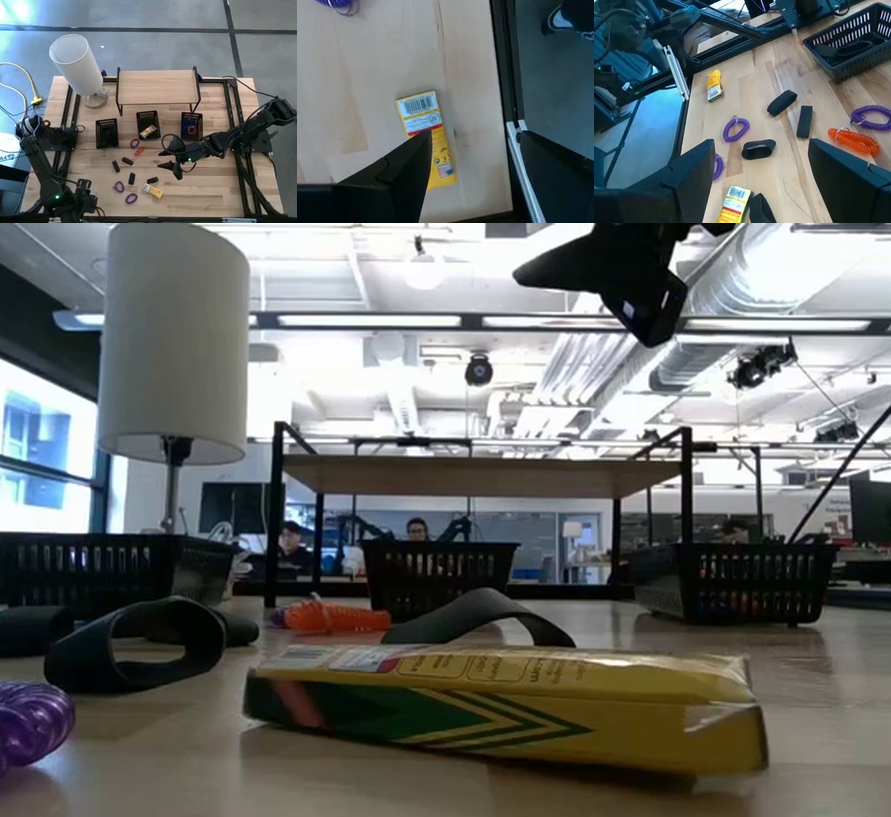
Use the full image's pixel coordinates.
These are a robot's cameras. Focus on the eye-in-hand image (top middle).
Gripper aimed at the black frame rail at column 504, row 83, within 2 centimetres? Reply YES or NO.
NO.
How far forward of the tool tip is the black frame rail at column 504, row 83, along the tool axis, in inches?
4.4
